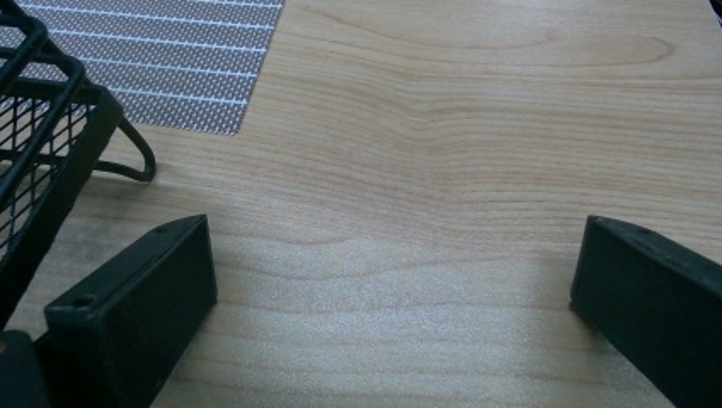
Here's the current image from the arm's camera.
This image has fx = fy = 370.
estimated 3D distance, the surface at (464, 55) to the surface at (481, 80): 13 millimeters
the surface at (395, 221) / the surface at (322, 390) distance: 47 millimeters
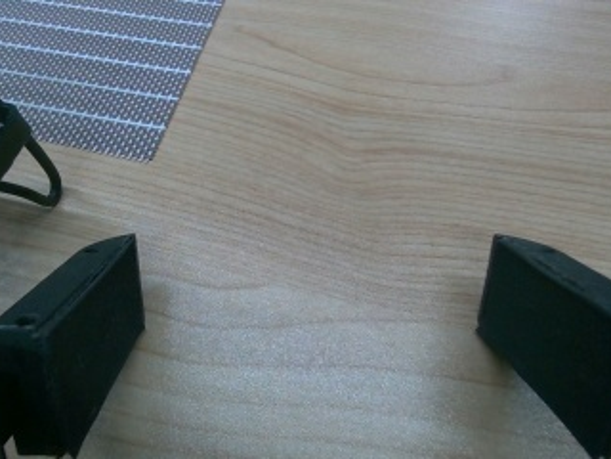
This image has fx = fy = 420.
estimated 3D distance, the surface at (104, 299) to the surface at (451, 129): 112 millimeters
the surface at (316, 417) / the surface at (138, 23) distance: 147 millimeters
